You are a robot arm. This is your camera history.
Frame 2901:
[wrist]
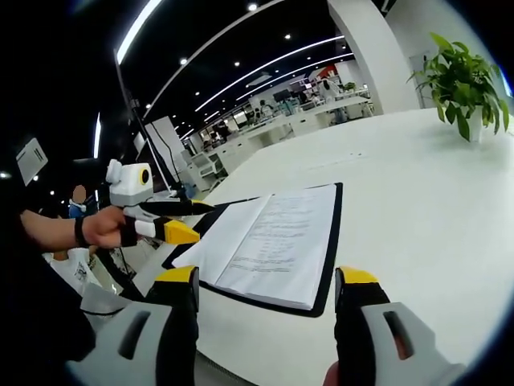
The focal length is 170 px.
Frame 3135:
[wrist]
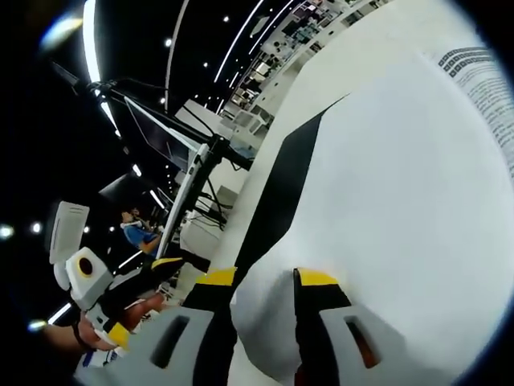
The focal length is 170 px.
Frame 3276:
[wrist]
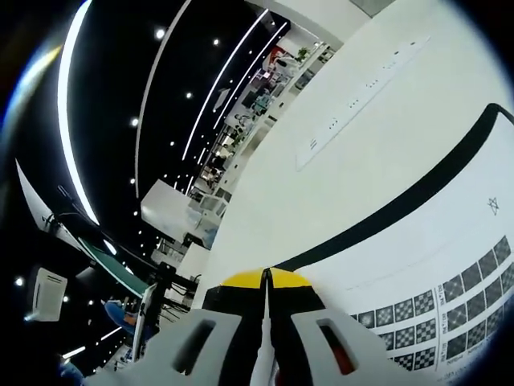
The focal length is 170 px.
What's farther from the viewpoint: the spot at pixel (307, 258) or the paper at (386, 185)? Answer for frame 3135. The spot at pixel (307, 258) is further.
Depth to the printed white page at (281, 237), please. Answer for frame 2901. Depth: 31.8 cm.
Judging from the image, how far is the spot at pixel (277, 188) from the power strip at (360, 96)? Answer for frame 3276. It comes to 19.0 cm.
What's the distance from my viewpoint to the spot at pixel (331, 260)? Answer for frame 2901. About 23.1 cm.
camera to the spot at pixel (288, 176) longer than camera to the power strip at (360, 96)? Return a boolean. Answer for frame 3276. True
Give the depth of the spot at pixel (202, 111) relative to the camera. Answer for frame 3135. Looks like 399.2 cm.
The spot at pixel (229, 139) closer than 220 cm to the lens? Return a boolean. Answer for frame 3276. False
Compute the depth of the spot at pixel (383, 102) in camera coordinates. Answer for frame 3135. 13.4 cm.
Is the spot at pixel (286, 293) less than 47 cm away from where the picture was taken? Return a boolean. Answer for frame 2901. True
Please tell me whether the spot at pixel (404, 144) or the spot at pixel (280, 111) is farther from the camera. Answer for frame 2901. I think the spot at pixel (280, 111).
